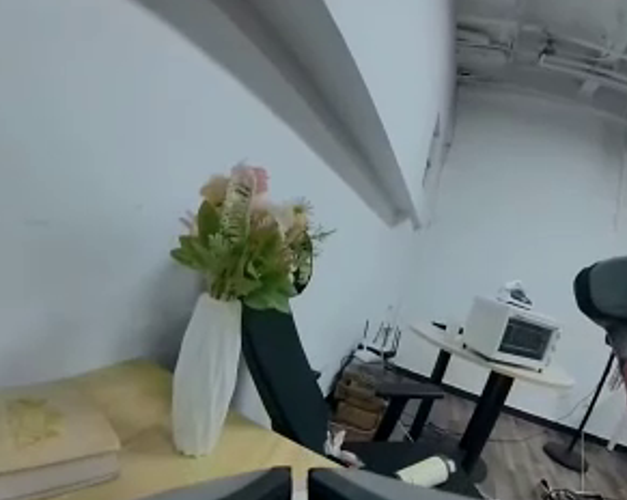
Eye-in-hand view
- How far does point (x=352, y=423) lie from the point of view of this shot?
A: 1.97 m
B: 0.53 m
C: 1.02 m
- A: 1.97 m
- In this picture, how far from the camera is point (x=447, y=300)?
A: 2.10 m
B: 4.50 m
C: 3.07 m
D: 6.59 m
- C: 3.07 m
- How far away does point (x=285, y=139) sit from the point where this was shot?
A: 0.65 m
B: 0.32 m
C: 0.46 m
D: 0.92 m
- D: 0.92 m
- Point (x=447, y=300) is how far from point (x=11, y=330)?
A: 15.65 m
B: 7.15 m
C: 3.26 m
- C: 3.26 m
